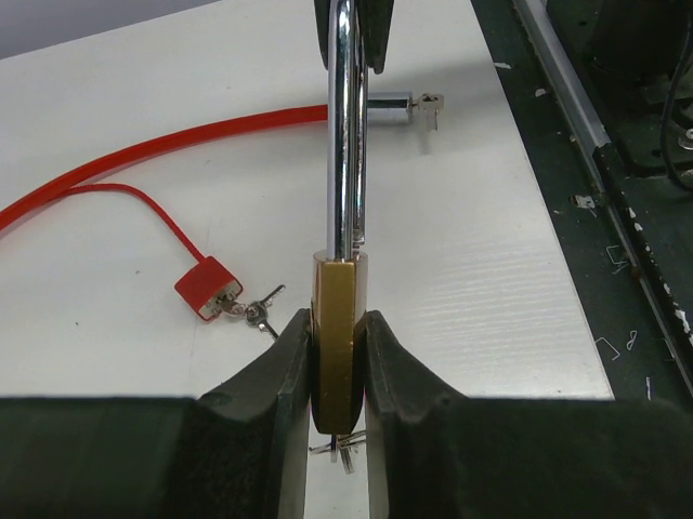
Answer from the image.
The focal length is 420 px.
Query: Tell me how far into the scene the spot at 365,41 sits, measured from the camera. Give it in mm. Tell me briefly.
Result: Maybe 120 millimetres.
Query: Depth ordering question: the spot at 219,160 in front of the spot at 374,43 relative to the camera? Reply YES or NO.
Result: NO
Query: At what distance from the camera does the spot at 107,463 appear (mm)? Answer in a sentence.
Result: I'd estimate 31 millimetres.
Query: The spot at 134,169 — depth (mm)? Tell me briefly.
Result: Somewhere near 374 millimetres.
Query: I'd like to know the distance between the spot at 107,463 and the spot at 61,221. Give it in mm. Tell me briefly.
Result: Straight line: 407 millimetres.
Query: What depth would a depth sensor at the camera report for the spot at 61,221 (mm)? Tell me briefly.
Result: Somewhere near 361 millimetres.
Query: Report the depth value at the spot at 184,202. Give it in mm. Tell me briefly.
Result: Close to 340 millimetres.
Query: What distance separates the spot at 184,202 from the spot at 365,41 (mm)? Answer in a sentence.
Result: I get 260 millimetres.
